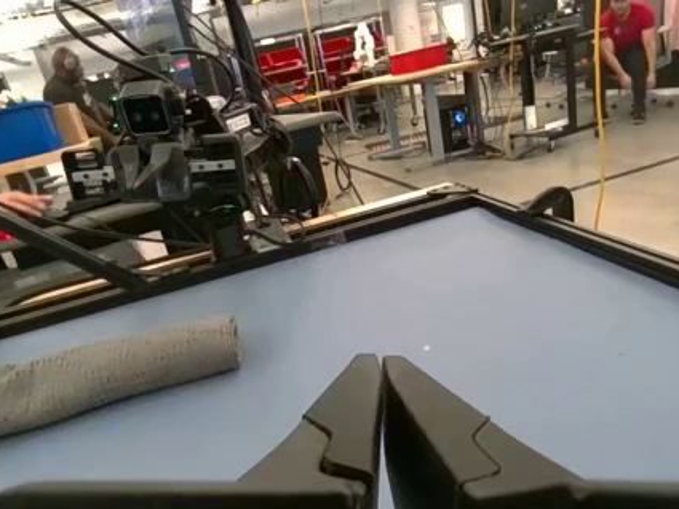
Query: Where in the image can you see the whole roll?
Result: (93, 370)
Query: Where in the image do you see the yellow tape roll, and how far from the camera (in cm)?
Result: Yellow tape roll not found.
